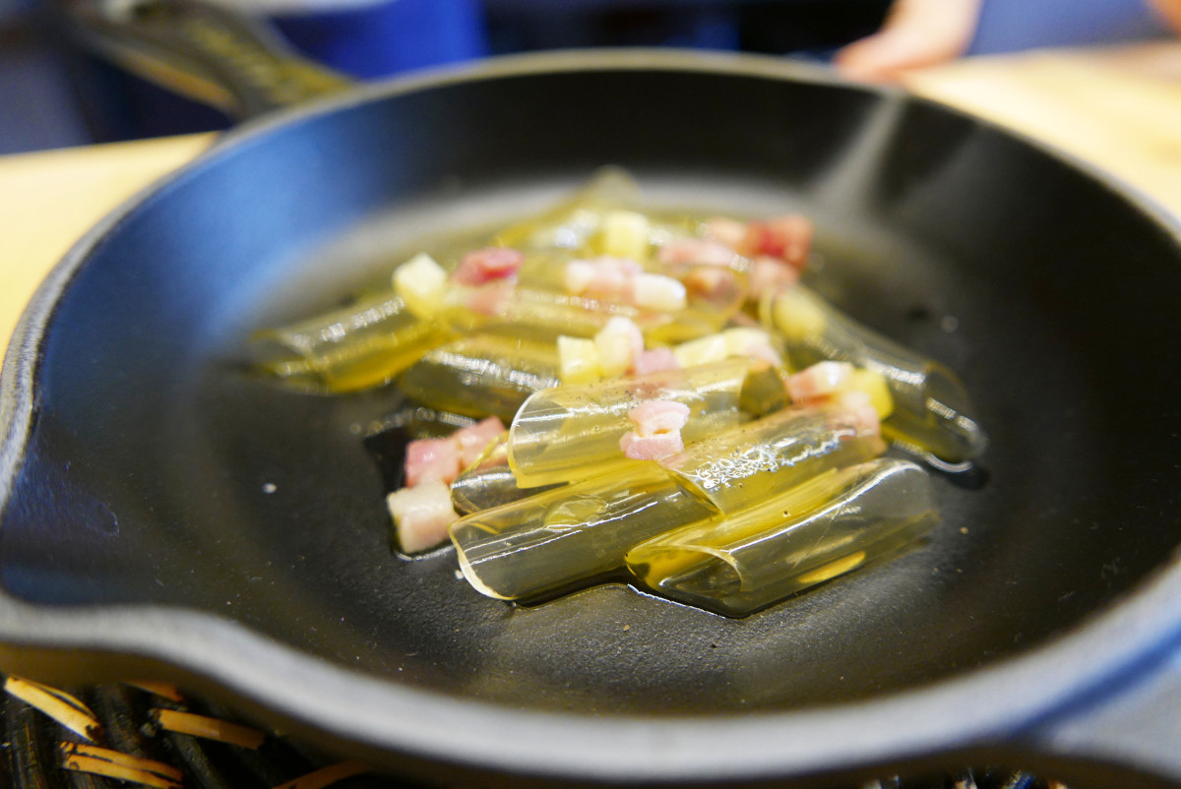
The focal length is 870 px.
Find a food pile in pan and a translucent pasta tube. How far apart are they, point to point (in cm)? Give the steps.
Food pile in pan: pixel (644, 407), depth ≈ 12.5 cm
Translucent pasta tube: pixel (790, 539), depth ≈ 11.4 cm
Offset across the image ≈ 2.5 cm
Depth offset = 12.5 - 11.4 = 1.1 cm
Straight-line distance = √(offset across the image² + depth offset²) = √(2.5² + 1.1²) = 2.7 cm
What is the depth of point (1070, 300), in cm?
14.8
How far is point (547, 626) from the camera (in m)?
0.114
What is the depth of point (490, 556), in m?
0.113
